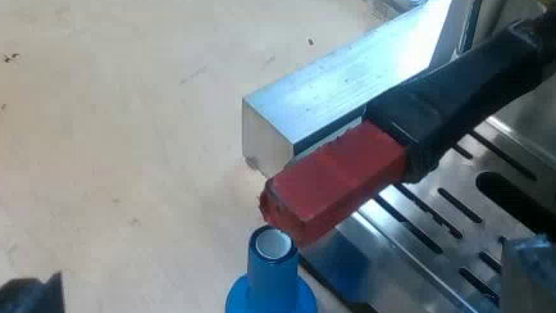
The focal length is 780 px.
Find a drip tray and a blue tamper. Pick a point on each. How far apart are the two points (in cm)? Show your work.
Drip tray: pixel (415, 255), depth ~ 39.7 cm
Blue tamper: pixel (270, 303), depth ~ 40.3 cm
Difference in the image plane ~ 7.8 cm
Depth difference = 40.3 - 39.7 = 0.6 cm
Straight-line distance = sqrt(difference in the image plane**2 + depth difference**2) = sqrt(7.8**2 + 0.6**2) = 7.8 cm
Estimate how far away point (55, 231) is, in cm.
47.4
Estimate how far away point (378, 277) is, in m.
0.399
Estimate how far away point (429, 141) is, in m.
0.258
